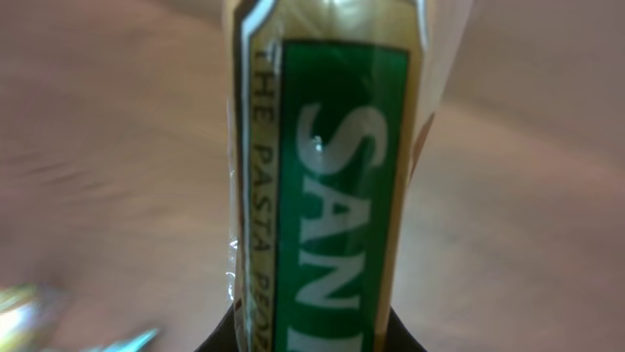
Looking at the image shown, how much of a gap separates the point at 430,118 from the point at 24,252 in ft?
1.55

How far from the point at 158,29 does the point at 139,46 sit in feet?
0.12

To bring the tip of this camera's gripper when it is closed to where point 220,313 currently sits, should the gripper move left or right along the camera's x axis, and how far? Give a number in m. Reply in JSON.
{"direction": "left", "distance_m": 0.087}

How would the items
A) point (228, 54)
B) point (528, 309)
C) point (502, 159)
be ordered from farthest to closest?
point (228, 54) → point (502, 159) → point (528, 309)

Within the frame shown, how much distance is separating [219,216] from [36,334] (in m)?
0.20

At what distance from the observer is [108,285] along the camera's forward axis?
1.048 ft

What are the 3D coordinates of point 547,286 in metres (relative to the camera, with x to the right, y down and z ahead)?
(0.237, 0.111, 0.312)

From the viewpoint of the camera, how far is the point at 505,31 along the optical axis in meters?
0.30

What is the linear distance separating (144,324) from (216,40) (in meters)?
0.35

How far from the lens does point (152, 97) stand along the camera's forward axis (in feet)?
1.29

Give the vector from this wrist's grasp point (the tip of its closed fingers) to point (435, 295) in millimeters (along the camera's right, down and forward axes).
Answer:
(124, 84, 216)

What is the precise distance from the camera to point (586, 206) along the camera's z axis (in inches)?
13.29

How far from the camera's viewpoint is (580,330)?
0.979 ft

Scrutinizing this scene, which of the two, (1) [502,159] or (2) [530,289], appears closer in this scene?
(2) [530,289]

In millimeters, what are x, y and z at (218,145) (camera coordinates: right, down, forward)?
(-107, -34, 370)

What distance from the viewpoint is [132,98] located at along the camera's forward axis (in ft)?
1.29

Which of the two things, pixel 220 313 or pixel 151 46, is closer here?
pixel 220 313

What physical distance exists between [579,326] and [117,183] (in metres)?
0.50

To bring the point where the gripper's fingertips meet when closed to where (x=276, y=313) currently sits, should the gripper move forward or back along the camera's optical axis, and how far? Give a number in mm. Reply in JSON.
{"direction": "back", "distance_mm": 37}

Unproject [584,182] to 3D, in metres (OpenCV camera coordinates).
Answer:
(0.304, 0.008, 0.347)

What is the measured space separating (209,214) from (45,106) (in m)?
0.26

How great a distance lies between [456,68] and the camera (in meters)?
0.36

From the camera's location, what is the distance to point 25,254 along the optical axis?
1.086 feet

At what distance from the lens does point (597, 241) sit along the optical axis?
32.5cm

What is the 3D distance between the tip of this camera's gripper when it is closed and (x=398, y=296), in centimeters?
24.9

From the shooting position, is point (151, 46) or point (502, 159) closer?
point (502, 159)

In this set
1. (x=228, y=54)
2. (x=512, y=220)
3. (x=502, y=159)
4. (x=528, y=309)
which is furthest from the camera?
(x=228, y=54)
